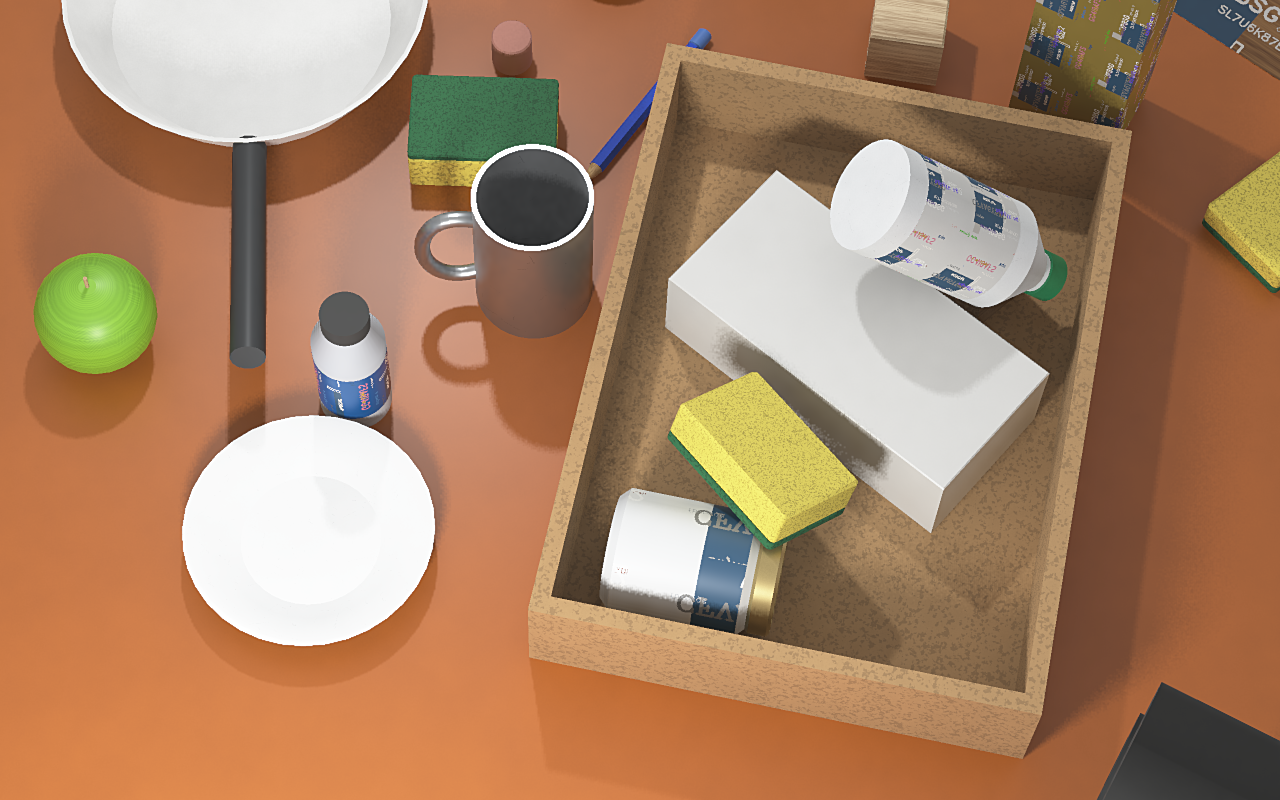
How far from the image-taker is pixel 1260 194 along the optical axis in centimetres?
183.5

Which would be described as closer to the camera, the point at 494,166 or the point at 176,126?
the point at 494,166

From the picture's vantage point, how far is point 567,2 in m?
1.918

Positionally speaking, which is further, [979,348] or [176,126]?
[176,126]

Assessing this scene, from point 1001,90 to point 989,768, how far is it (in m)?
0.476

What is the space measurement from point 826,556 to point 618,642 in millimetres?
158

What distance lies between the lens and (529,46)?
187.2 cm

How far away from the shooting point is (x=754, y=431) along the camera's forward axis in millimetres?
1675

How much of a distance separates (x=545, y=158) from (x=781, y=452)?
23.9 cm

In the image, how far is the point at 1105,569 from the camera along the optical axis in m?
1.742

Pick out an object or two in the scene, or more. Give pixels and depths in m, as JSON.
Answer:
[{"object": "cylinder", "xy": [511, 47], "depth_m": 1.868}, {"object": "cube", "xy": [907, 40], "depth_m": 1.854}]

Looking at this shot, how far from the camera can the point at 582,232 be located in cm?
171.4

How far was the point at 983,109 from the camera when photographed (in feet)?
5.904

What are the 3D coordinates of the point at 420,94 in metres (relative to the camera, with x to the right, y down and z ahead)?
(-0.142, -0.198, 1.837)

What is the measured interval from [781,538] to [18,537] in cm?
46.8

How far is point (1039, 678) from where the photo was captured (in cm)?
162.9

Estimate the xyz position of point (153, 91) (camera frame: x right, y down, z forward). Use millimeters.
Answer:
(-321, -203, 1874)

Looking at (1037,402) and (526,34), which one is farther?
(526,34)
